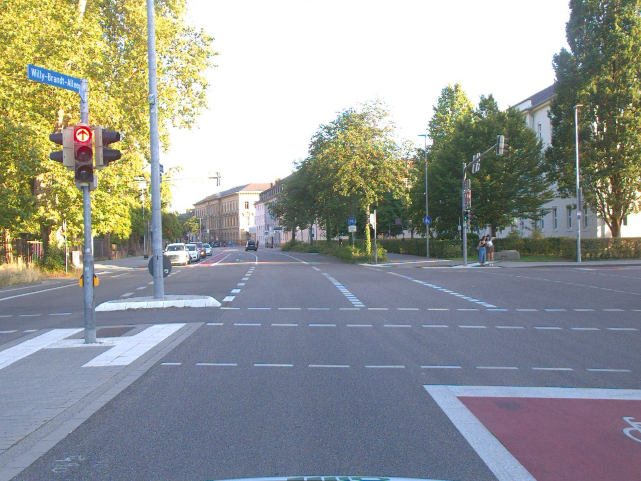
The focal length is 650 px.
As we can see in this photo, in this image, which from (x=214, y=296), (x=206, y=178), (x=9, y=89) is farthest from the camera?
(x=206, y=178)

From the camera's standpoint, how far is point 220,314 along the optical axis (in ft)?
44.9

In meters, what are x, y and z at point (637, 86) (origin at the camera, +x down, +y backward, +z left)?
(-8.75, -38.93, -18.86)

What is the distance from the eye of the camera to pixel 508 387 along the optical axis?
6866 mm

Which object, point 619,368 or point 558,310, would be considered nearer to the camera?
point 619,368

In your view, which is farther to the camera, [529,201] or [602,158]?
[529,201]

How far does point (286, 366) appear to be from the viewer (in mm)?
7874

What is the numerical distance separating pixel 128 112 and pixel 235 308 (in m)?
26.8

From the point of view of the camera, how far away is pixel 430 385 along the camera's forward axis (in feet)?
23.0

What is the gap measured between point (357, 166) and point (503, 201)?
35.8 ft

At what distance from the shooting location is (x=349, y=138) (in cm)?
4147

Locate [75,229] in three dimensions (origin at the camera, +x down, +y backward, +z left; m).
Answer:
(-0.60, -36.80, 14.05)

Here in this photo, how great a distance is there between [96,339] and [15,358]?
4.29 feet

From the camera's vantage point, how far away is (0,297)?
20.7 meters

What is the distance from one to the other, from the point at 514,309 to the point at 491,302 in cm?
175

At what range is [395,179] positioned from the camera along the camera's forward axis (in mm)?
50428

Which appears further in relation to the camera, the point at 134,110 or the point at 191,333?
the point at 134,110

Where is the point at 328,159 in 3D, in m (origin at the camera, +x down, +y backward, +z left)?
(-5.15, -43.37, -0.51)

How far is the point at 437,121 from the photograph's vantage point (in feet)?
183

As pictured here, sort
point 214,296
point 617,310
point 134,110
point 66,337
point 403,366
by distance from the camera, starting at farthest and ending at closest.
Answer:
point 134,110
point 214,296
point 617,310
point 66,337
point 403,366

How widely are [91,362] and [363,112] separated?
143ft

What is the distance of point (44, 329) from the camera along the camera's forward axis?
12.1 m

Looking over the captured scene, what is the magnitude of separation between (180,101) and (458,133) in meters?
19.8
